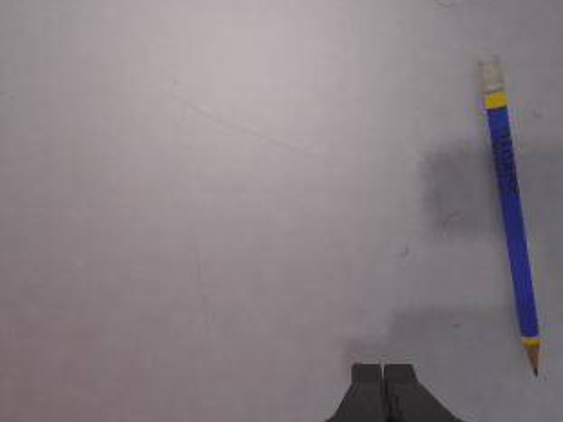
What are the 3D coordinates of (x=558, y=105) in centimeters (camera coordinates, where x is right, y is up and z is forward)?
(11.3, 4.3, 21.1)

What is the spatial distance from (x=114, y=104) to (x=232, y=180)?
5.5cm

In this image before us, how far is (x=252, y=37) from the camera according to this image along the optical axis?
21.8cm

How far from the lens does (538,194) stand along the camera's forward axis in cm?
21.9

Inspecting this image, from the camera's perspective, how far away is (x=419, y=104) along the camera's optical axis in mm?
216

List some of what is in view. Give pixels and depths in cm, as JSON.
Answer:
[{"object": "pencil", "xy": [511, 203], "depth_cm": 21.3}]

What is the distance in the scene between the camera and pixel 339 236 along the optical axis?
230mm

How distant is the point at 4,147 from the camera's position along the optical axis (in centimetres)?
23.6

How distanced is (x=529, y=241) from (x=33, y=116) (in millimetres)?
213

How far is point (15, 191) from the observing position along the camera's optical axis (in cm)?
24.0

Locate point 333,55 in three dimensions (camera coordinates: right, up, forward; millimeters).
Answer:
(21, 62, 216)

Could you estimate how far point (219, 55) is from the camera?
8.68 inches

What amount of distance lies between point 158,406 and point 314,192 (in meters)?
0.124

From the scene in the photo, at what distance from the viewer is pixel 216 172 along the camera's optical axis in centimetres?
23.0
